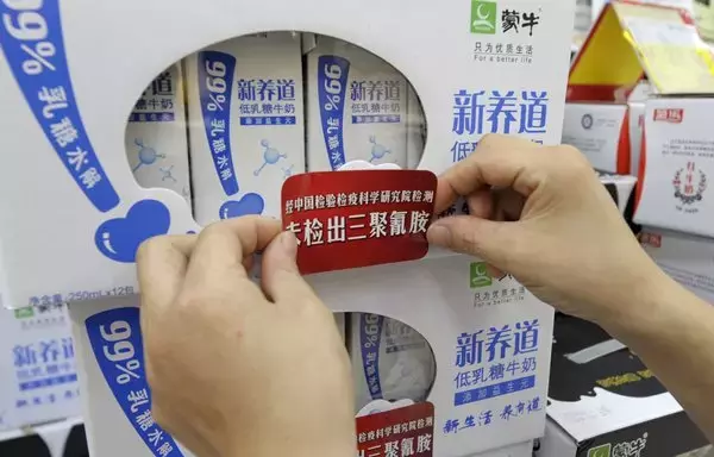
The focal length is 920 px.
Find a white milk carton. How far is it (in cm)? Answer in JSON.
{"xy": [244, 123], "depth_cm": 51.4}
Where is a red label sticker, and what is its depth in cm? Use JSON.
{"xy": [358, 217], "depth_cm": 50.4}
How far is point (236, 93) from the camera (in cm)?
51.0
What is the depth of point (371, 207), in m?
0.51
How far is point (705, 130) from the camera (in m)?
0.74
